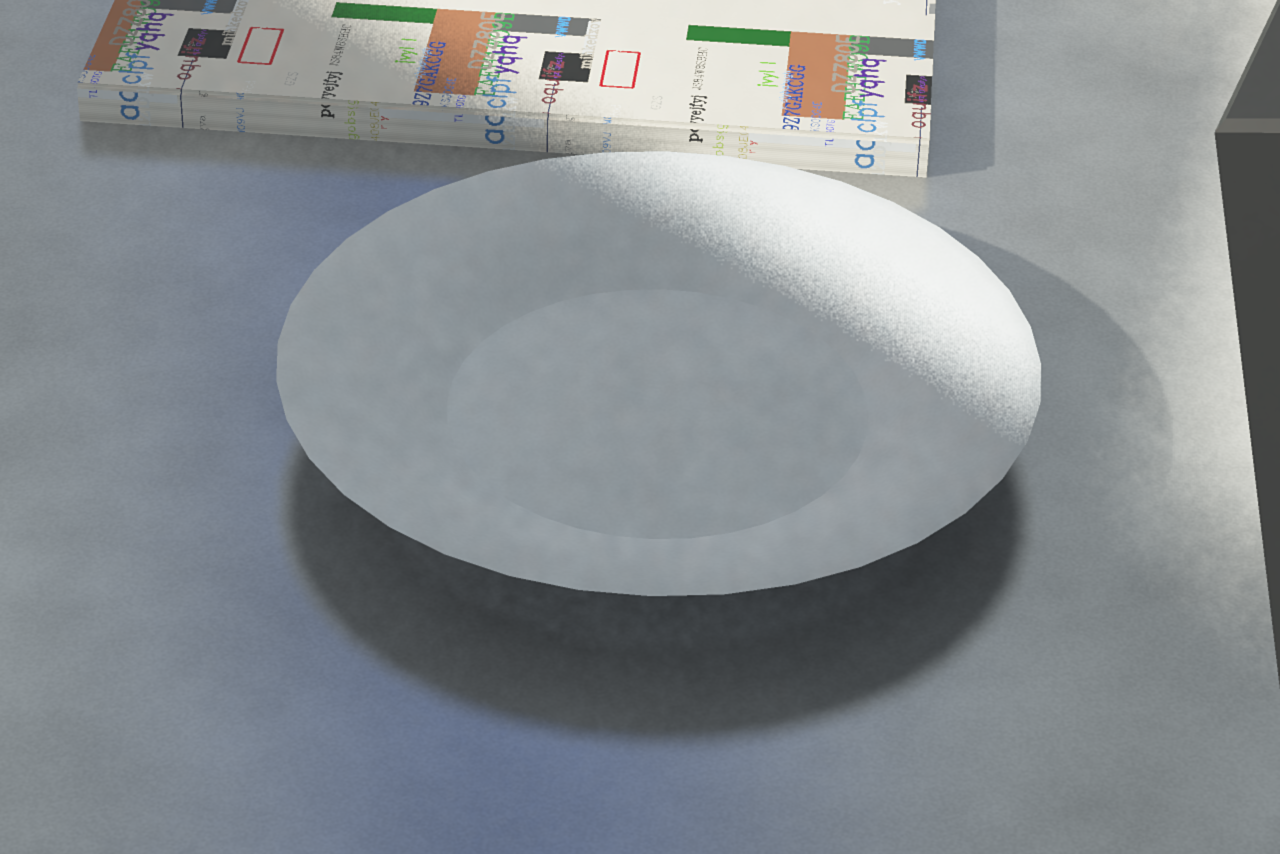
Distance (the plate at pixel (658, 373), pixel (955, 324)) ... 59 millimeters
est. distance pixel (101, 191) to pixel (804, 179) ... 152 millimeters
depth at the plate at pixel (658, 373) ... 657 millimeters
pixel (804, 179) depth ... 691 millimeters
